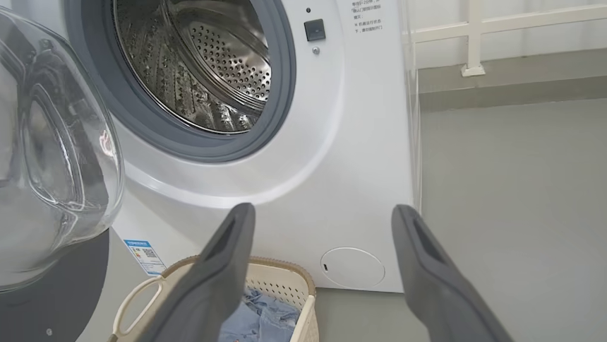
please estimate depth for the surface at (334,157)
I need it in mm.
448 mm
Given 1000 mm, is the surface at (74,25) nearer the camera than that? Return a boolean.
true
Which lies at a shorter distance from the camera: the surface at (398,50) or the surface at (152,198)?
the surface at (398,50)
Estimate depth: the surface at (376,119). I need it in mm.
399 mm
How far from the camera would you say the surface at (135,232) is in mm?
683 mm
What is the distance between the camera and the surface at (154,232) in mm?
663 mm
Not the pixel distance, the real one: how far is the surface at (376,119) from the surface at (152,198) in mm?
414 mm
